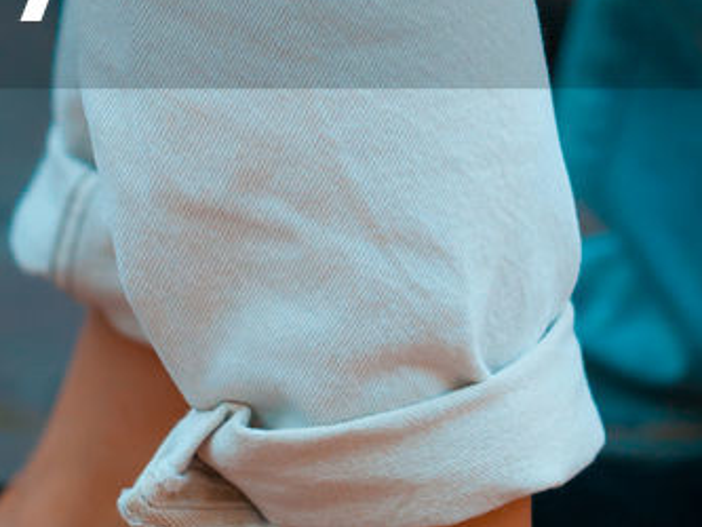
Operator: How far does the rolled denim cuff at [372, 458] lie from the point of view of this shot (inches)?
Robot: 56.8
